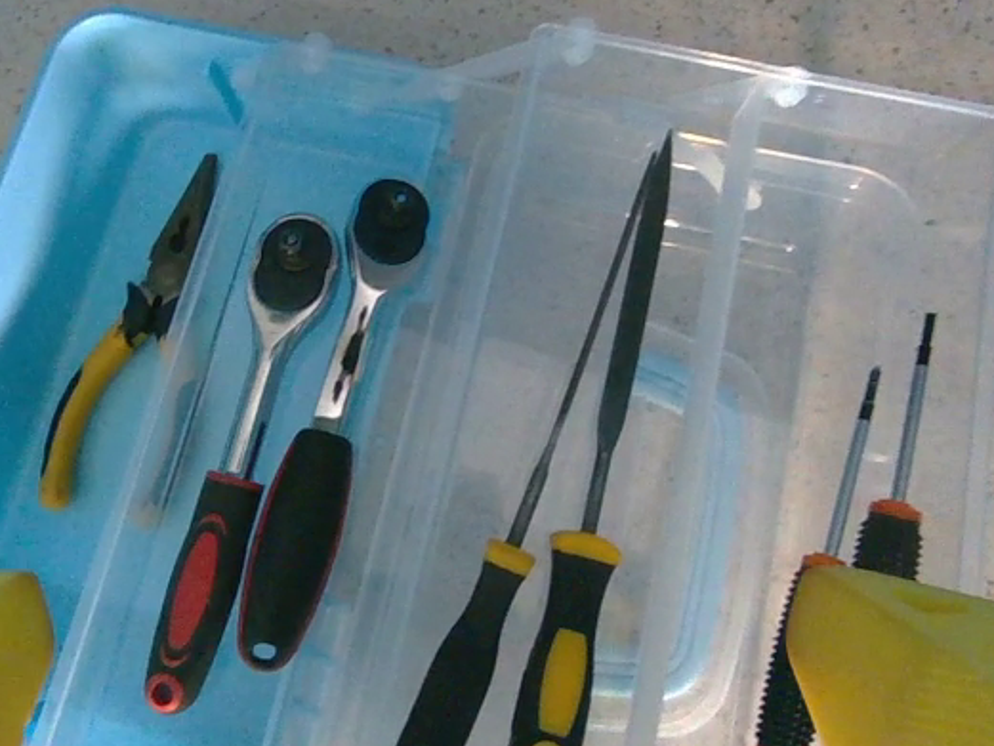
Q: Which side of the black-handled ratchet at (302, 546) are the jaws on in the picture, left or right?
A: right
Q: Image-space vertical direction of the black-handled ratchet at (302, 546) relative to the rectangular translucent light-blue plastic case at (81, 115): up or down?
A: down
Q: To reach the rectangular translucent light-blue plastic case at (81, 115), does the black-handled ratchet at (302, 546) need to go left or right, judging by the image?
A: left
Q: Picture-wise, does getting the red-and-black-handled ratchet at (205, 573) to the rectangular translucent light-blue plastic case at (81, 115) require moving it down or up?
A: up
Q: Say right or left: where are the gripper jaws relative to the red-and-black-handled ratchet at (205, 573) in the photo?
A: right
